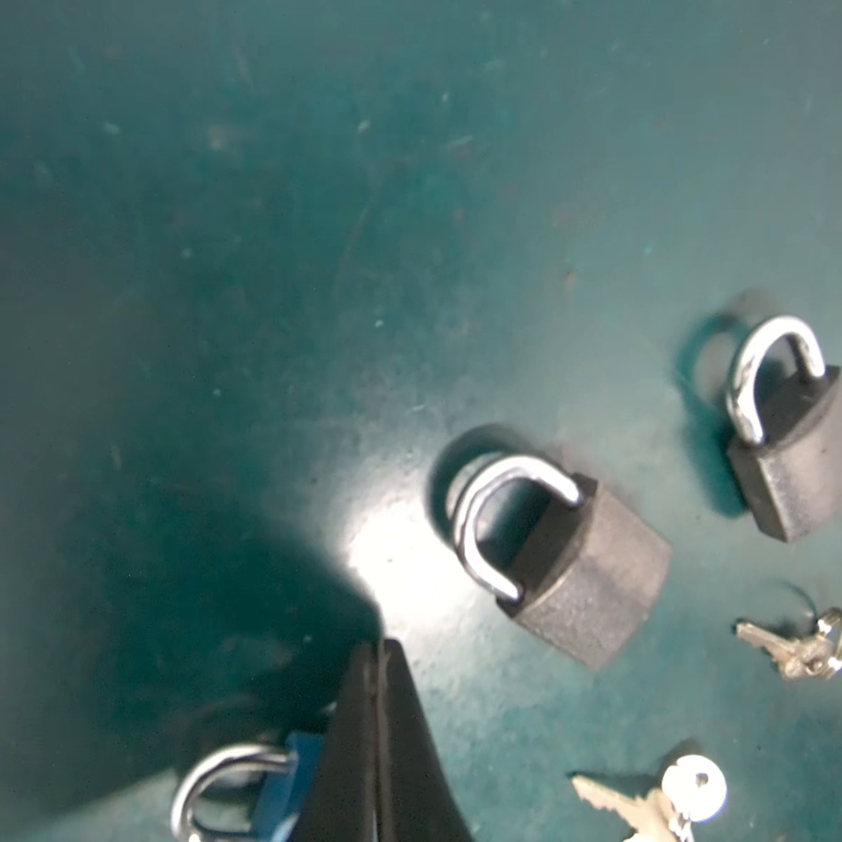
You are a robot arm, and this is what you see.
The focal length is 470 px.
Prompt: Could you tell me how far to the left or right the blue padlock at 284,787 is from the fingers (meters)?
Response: For the blue padlock at 284,787: 0.016 m to the left.

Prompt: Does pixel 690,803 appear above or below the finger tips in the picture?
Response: Pixel 690,803 appears below the finger tips in the picture.

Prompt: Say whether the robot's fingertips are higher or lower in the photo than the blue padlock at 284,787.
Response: In the photo, the robot's fingertips appear higher than the blue padlock at 284,787.

